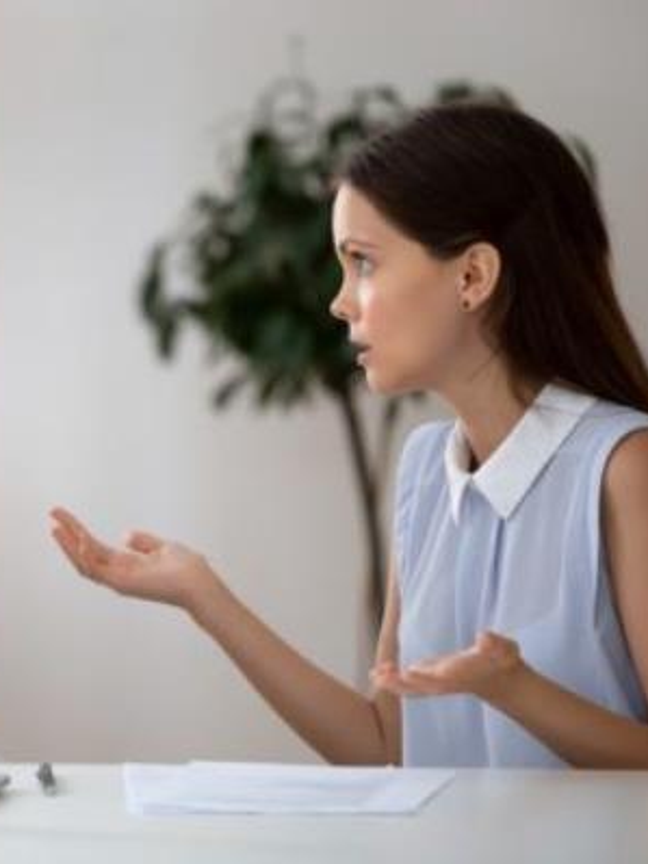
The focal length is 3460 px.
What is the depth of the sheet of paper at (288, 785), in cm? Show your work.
Edges: (123, 787), (444, 787)
True span ~ 24.5 cm
Span in the image = 444 - 123 = 321 px
Depth = focal length * true span / span in the image = 3460 * 24.5 / 321 = 264.1 cm
